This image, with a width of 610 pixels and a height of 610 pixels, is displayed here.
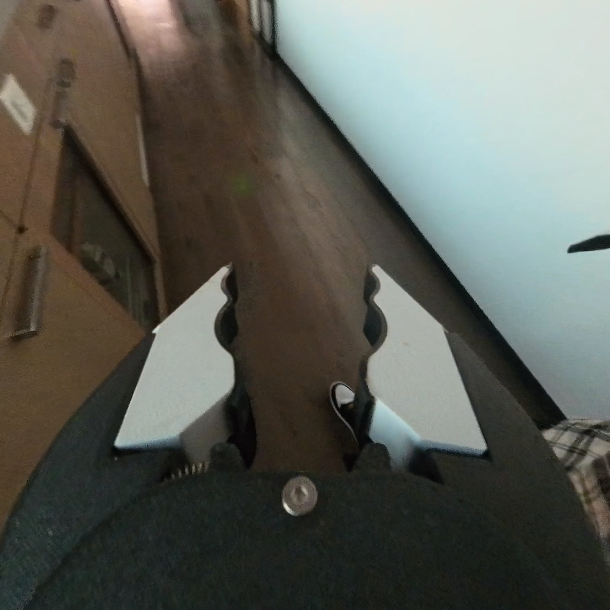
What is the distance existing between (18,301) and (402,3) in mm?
1881

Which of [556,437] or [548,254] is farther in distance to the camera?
[548,254]

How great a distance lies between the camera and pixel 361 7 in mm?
1573

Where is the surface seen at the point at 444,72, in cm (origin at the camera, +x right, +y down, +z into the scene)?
(60.0, -100.4, 121.3)

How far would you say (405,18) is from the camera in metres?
1.31

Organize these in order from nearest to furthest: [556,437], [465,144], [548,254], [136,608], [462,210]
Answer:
1. [136,608]
2. [556,437]
3. [548,254]
4. [465,144]
5. [462,210]

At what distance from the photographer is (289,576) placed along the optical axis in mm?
42

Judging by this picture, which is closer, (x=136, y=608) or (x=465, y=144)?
(x=136, y=608)

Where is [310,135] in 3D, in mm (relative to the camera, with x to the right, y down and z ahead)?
(44, -1365, 2257)

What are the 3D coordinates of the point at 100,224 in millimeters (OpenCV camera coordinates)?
(-705, -280, 968)

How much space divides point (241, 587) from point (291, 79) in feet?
11.64

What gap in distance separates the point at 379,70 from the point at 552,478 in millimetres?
2095

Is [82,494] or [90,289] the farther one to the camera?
[90,289]

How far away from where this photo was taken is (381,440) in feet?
0.23

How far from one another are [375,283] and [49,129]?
3.082 feet

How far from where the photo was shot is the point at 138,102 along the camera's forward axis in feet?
7.06

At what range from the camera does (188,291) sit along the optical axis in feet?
4.76

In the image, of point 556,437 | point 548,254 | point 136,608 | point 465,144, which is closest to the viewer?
point 136,608

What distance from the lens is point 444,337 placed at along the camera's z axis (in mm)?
89

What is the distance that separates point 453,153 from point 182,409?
160.0 cm

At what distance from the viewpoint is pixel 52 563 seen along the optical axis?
4.5 cm

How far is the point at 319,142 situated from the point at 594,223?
1.85 metres

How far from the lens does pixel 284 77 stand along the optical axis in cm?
278.3
